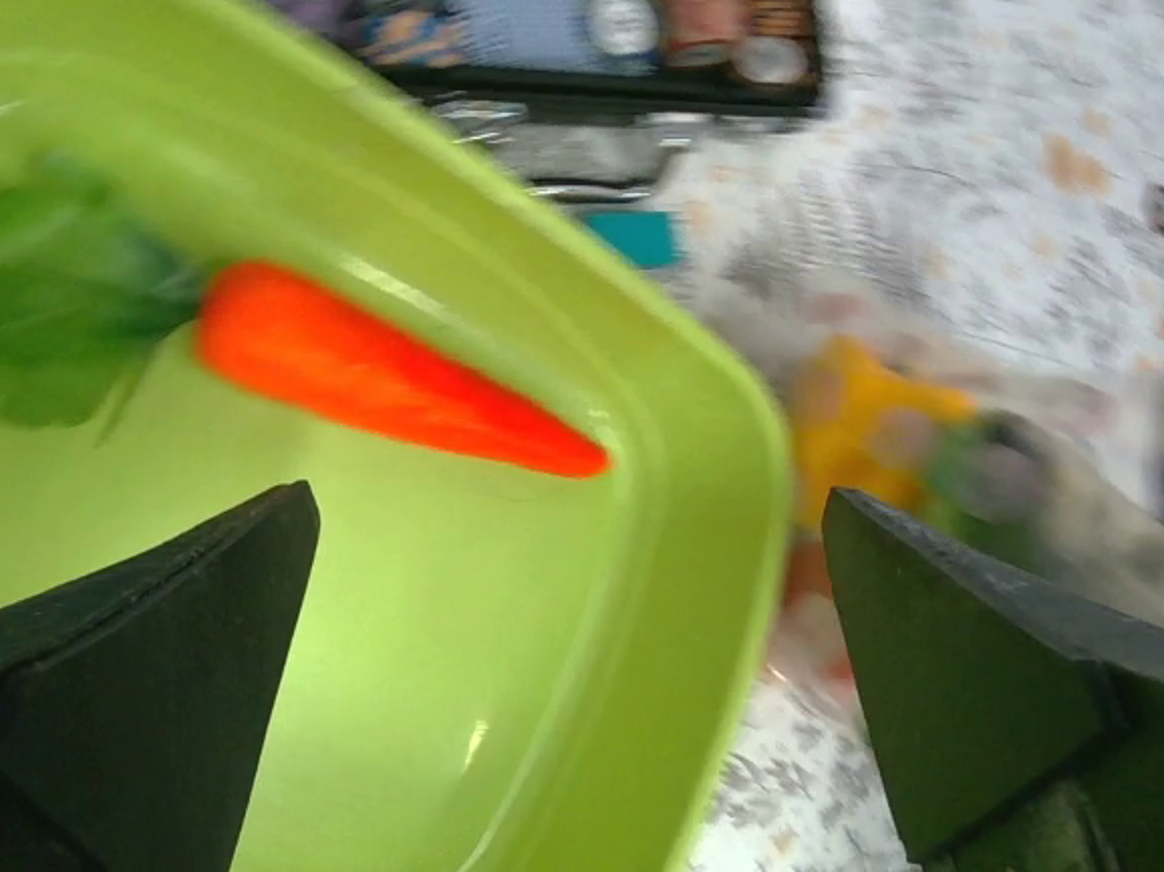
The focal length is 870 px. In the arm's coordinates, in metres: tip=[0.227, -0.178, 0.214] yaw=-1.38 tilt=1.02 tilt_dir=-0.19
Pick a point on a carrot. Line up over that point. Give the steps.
Carrot: pixel (286, 339)
Going straight down, the gripper lands at: (288, 467)
Gap right in the image ≈ -0.009 m
Gap up in the image ≈ 0.043 m
Image right, in the arm's axes = (cos(yaw), sin(yaw)) = (cos(-1.38), sin(-1.38)) = (0.190, -0.982)
Image up, in the arm's axes = (-sin(yaw), cos(yaw)) = (0.982, 0.190)
Move = gap right × image right + gap up × image up = -0.009 × (0.190, -0.982) + 0.043 × (0.982, 0.190) = (0.041, 0.017) m
New position = tip + move = (0.227, -0.178) + (0.041, 0.017) = (0.268, -0.161) m
Length of the move = √(0.041² + 0.017²) = 0.044 m
Lined up before the move (within 0.02 m)? 0.044 ≥ 0.02, so no
